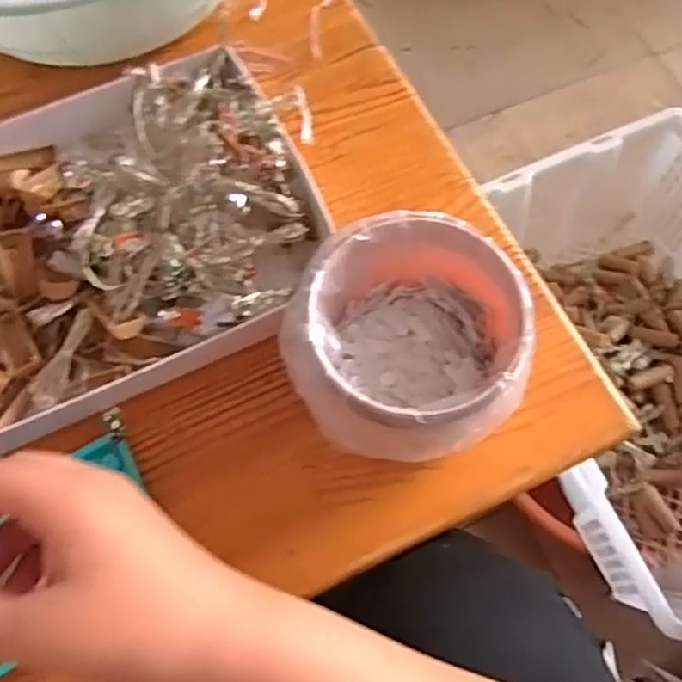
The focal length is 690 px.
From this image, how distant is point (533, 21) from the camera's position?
1.212 metres

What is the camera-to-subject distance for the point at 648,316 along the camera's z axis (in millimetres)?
803

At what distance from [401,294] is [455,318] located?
0.040m

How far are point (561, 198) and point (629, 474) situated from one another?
33.5 cm

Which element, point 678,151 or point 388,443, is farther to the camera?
point 678,151

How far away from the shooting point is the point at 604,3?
1.222 meters

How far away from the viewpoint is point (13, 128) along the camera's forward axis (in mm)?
485

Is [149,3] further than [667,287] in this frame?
No

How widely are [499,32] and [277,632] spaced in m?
1.197

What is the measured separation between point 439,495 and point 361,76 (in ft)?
1.057

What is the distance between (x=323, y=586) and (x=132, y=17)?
398 millimetres

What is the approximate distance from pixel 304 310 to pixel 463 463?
0.441ft

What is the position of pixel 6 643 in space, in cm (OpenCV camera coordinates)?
(-11.8, 10.7, 24.8)

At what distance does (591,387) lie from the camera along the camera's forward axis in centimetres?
42.0

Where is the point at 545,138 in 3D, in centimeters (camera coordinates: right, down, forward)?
(35.0, -34.5, 115.6)

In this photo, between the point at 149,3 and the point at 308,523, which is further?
the point at 149,3

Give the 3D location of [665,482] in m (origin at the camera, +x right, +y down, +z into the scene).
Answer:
(0.364, 0.157, 0.769)

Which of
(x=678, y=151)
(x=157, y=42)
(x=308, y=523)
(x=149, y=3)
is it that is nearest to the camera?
(x=308, y=523)

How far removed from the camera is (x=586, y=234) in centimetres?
89.4

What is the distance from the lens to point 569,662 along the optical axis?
13.98 inches

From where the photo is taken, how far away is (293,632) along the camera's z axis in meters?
0.265

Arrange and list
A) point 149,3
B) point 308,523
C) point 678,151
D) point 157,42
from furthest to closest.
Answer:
point 678,151
point 157,42
point 149,3
point 308,523

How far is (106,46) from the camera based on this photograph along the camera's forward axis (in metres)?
0.511
